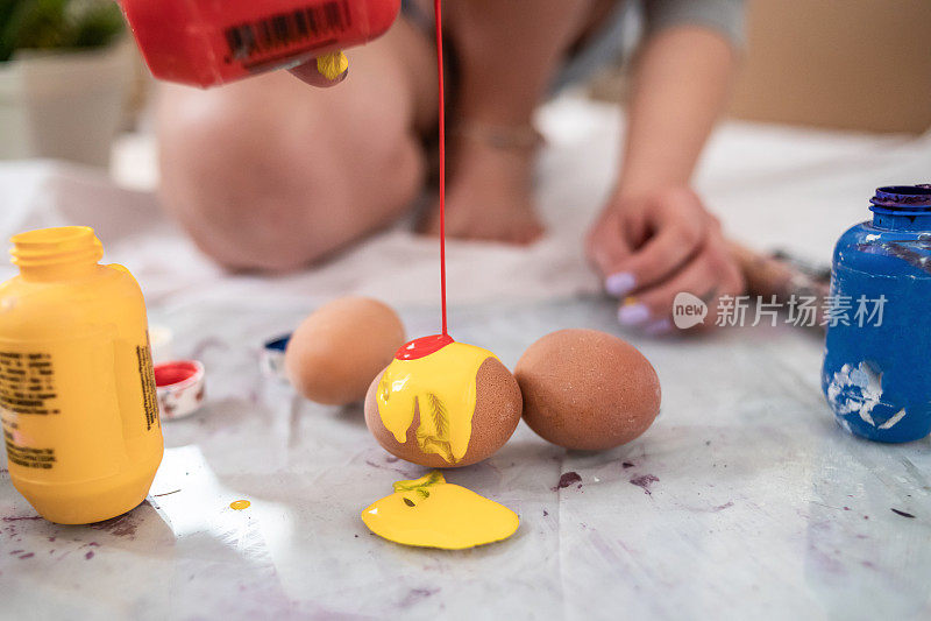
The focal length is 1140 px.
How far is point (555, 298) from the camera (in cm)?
60.2
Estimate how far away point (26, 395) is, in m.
0.372
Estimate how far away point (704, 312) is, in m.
0.540
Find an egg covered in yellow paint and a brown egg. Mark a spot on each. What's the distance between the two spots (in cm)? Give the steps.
Egg covered in yellow paint: pixel (445, 407), depth ~ 40.2 cm
Brown egg: pixel (483, 420), depth ~ 40.3 cm
Gap across the image ~ 1.4 cm
Depth gap = 40.3 - 40.2 = 0.1 cm
Straight-line distance = sqrt(gap across the image**2 + depth gap**2) = sqrt(1.4**2 + 0.1**2) = 1.4 cm
